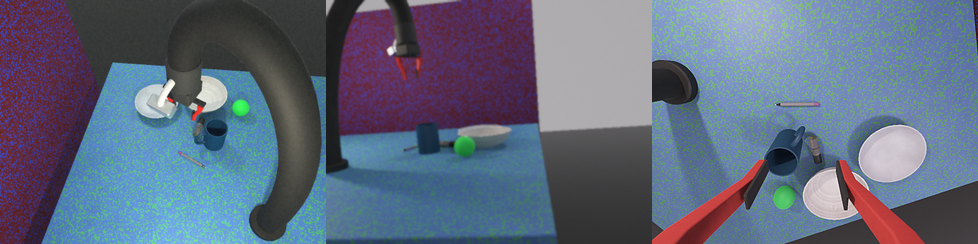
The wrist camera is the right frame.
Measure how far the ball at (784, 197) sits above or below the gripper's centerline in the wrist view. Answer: About 22.7 cm down.
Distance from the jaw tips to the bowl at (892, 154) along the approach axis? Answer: About 22.9 cm, forward only.
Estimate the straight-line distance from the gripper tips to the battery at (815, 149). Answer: The battery at (815, 149) is 23.5 cm away.
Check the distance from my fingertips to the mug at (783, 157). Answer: Approximately 24.6 cm.
